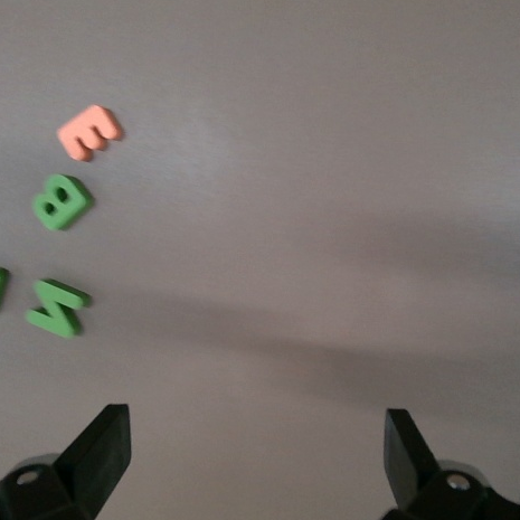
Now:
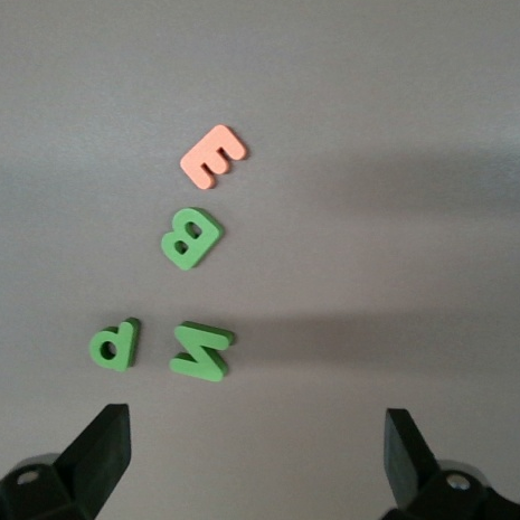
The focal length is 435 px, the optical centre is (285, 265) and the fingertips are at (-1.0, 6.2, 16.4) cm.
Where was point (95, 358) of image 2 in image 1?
out of view
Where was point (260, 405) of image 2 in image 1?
[105, 367]
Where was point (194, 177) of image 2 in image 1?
[67, 147]
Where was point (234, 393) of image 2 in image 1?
[83, 352]
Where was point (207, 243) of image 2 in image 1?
[74, 209]
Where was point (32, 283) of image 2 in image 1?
out of view
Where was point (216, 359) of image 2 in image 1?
[69, 317]
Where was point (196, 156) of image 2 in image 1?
[71, 128]
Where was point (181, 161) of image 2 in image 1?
[57, 131]
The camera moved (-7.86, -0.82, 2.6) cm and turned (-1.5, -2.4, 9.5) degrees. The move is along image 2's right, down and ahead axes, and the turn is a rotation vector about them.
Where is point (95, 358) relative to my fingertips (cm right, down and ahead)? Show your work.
Match in image 1: out of view, so can't triangulate
Depth by eye ≈ 25.7 cm
Right of the camera = (x - centre x) · depth / focal length = (95 - 285) · 25.7 / 435 = -11.2 cm
Down from the camera = (y - centre y) · depth / focal length = (358 - 265) · 25.7 / 435 = 5.5 cm
From the fingertips = (right, down, depth) - fingertips = (-11.2, 5.5, 25.7) - (-1.0, 6.2, 16.4) = (-10.2, -0.7, 9.3) cm
Would closing now pinch that exact spot? no
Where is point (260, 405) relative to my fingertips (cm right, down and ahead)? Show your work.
Match in image 1: (105, 367)
Lens distortion: small
Without the rotation = (105, 367) rotated by (1.5, 2.4, -9.5) degrees = (145, 380)
Parallax in x = 145 - 260 = -115 px
Pixels from centre = 145 - 285 = -140 px
Depth = (focal length · move right - pixels from centre · move ahead) / parallax = (435 · (-7.86) - (-140) · 2.6) / (-115) = (-3419.1 - (-364)) / (-115) = -3055.1 / (-115) = 26.6 cm
Right of the camera = (x - centre x) · depth / focal length = (260 - 285) · 26.6 / 435 = -1.5 cm
Down from the camera = (y - centre y) · depth / focal length = (405 - 265) · 26.6 / 435 = 8.6 cm
From the fingertips = (right, down, depth) - fingertips = (-1.5, 8.6, 26.6) - (-1.0, 6.2, 16.4) = (-0.5, 2.4, 10.2) cm
Would closing now pinch that exact spot? no
